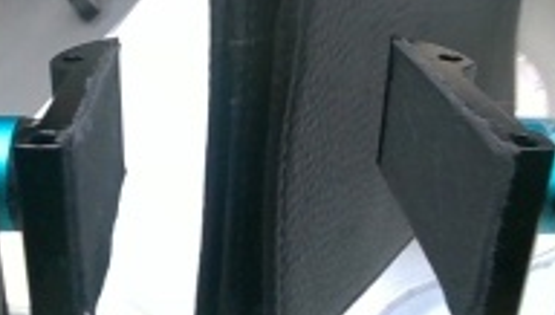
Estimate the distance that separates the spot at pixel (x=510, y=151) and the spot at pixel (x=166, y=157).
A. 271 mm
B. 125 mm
A

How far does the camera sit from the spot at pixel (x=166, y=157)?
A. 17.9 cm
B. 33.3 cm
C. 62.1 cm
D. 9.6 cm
B

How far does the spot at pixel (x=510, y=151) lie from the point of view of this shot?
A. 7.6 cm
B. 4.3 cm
A

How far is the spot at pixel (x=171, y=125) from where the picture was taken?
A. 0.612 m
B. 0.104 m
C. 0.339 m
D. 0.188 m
C

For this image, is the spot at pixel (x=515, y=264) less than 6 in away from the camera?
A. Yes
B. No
A

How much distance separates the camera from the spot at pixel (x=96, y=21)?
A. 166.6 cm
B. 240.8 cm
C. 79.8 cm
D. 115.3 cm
D

